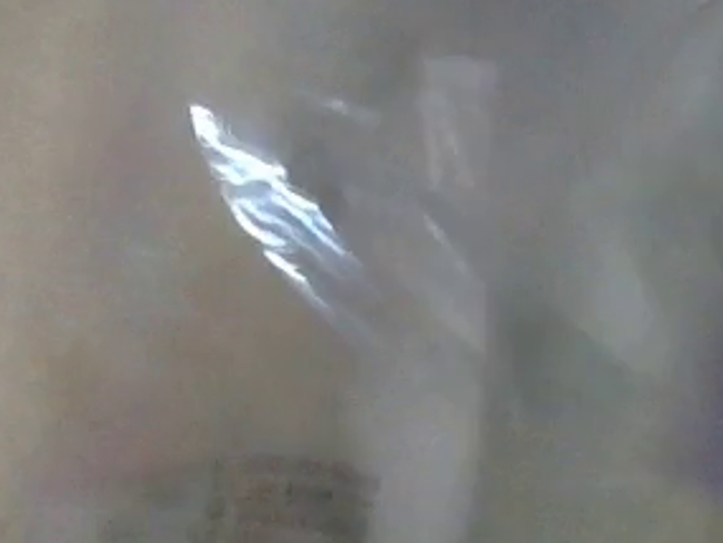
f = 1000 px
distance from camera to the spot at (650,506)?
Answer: About 8.8 cm
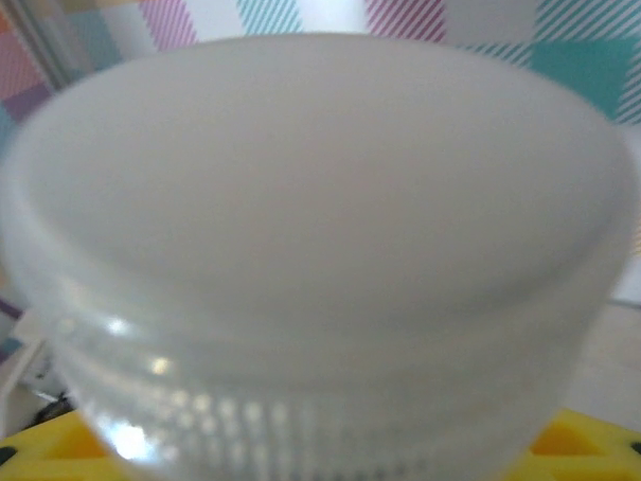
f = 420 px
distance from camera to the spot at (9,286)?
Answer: About 74.3 cm
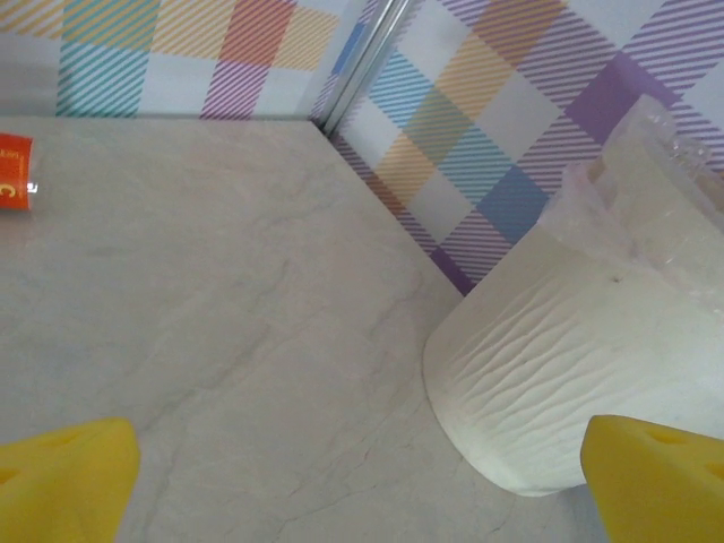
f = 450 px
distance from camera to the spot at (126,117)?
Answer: About 52.4 cm
